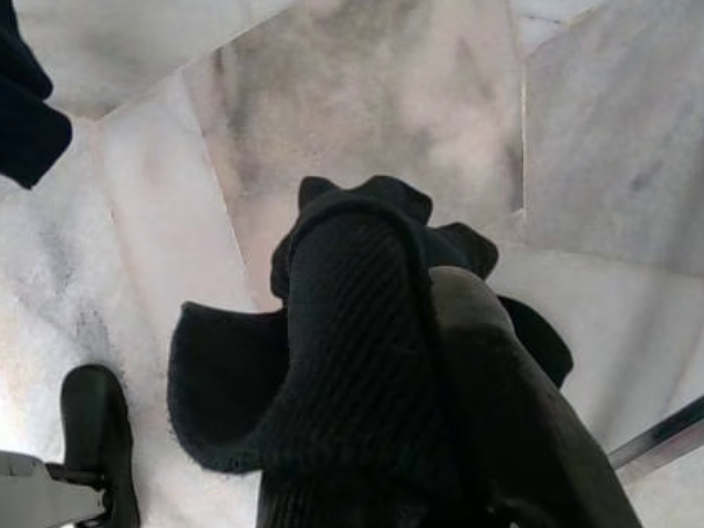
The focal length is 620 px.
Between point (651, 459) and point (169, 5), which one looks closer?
point (651, 459)

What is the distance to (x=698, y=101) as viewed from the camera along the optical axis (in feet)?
2.10

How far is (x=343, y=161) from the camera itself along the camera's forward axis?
25.30 inches

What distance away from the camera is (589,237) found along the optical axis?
632 mm

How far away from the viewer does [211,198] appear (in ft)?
2.11

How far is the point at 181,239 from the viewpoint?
64.1cm

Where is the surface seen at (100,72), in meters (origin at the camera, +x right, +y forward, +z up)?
(-0.272, 0.657, 0.207)

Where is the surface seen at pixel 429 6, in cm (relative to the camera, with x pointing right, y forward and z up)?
(7.8, 65.3, 26.3)

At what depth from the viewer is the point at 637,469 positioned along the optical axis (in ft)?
1.71

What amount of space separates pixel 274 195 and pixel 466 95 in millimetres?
218

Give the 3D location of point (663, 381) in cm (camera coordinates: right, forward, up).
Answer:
(30.1, 62.0, -11.5)

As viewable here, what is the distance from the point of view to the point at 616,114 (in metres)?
0.64

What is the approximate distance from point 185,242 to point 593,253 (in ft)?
1.35

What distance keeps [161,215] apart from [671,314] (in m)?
0.52

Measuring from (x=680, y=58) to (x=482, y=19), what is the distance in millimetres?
196

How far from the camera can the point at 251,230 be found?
64.0 centimetres

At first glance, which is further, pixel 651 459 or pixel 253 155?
pixel 253 155

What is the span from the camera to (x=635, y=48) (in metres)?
0.65

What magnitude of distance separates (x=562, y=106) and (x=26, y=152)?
0.50 metres

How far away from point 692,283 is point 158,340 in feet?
1.76

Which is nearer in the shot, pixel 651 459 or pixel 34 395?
pixel 651 459
